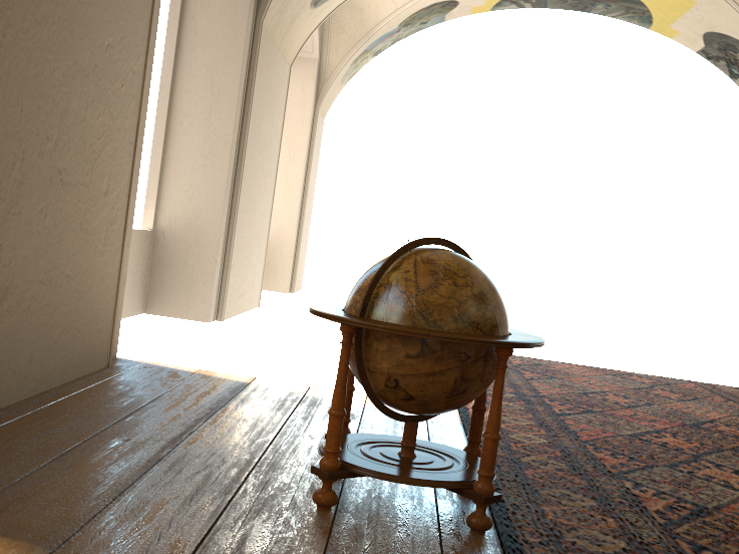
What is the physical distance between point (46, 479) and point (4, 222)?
1.77m

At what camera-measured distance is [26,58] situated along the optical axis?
17.4 feet

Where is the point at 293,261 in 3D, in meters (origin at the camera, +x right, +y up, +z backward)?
(-1.73, 0.35, -20.09)

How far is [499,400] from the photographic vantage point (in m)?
4.43

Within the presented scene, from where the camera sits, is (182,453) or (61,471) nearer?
(61,471)

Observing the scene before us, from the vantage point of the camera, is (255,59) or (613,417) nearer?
(613,417)

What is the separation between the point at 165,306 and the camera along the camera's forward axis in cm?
1199

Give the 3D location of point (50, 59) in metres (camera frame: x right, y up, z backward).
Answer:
(-2.04, 1.39, -5.64)

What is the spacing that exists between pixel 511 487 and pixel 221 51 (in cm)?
827

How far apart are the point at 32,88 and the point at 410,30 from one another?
16.6 meters

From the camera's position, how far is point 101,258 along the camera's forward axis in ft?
23.3

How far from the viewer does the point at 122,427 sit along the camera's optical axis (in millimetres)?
5572

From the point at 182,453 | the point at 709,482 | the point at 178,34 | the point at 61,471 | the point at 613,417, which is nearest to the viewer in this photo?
the point at 61,471

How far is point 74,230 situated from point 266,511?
10.1 ft

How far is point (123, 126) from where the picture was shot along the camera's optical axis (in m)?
7.21

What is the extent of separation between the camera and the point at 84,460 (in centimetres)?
473

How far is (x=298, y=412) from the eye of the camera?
6.80 m

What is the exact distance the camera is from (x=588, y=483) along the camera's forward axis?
5.75 metres

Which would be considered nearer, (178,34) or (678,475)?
(678,475)

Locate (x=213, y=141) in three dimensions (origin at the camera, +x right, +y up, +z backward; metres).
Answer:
(-2.10, 1.82, -11.90)

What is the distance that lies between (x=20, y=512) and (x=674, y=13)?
19.1 m

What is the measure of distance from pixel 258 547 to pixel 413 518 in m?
1.01

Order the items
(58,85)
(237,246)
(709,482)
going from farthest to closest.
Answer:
(237,246)
(709,482)
(58,85)
